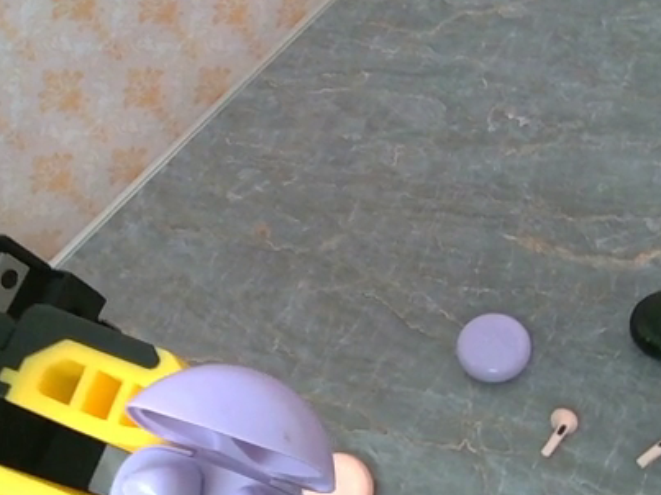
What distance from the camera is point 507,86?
0.593m

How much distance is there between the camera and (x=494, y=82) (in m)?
0.600

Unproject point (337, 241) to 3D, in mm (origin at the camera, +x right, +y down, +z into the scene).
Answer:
(5, -4, 560)

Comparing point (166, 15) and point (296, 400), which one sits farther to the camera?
point (166, 15)

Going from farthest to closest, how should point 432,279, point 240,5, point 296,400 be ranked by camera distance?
1. point 240,5
2. point 432,279
3. point 296,400

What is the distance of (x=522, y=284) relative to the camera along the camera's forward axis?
481 millimetres

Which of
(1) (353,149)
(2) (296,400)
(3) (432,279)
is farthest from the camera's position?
(1) (353,149)

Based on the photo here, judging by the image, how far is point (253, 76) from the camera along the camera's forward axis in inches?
28.73

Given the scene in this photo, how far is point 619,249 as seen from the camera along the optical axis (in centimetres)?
47.1

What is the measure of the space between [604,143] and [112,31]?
49.7cm

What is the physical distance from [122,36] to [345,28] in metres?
0.241

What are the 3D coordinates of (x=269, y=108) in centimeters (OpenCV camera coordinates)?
(-6.5, -14.6, 68.8)

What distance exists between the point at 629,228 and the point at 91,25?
54.5cm

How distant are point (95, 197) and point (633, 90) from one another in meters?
0.573

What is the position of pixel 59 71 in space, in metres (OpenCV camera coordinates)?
(-0.282, -0.183, 0.663)

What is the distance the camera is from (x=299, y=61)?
71.5cm

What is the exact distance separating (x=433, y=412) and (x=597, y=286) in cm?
14.5

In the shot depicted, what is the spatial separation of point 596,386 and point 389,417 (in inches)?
5.46

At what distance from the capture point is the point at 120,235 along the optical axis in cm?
66.2

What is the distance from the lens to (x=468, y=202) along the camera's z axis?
537mm

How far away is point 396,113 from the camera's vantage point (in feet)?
2.037

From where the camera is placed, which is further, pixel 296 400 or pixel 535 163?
pixel 535 163

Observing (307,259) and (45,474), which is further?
(307,259)
